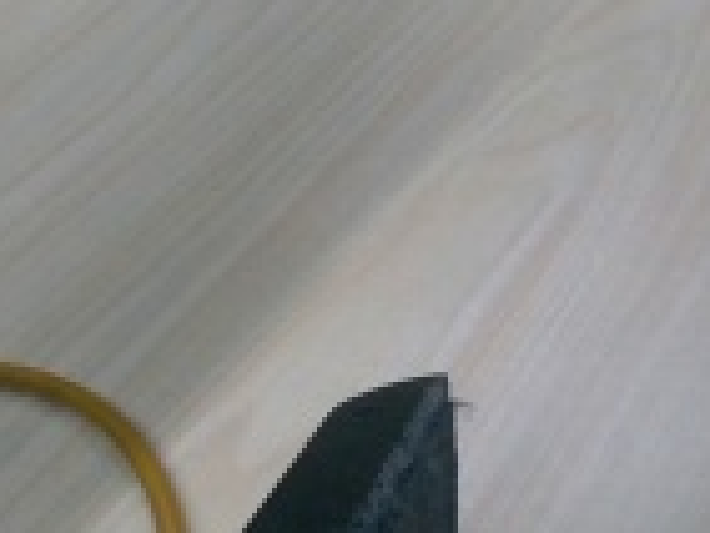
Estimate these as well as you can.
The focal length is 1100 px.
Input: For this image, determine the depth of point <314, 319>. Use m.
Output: Looks like 0.253m.
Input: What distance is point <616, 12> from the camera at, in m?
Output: The depth is 0.307m.
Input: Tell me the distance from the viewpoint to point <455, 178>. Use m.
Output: Its depth is about 0.274m.
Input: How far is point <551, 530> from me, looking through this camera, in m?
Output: 0.196m.
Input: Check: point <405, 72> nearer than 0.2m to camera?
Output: no
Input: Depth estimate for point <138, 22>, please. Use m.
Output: Maybe 0.363m.
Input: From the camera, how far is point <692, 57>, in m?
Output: The depth is 0.285m.
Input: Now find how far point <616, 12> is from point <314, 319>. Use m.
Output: ~0.129m
